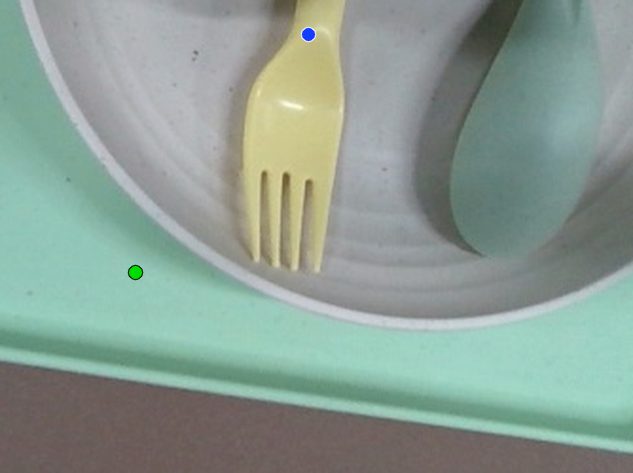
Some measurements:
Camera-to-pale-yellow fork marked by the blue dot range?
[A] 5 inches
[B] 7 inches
[B] 7 inches
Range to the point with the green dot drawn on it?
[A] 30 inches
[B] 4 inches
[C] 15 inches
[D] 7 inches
[D] 7 inches
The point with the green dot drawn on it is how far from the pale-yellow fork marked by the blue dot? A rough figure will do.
3 inches
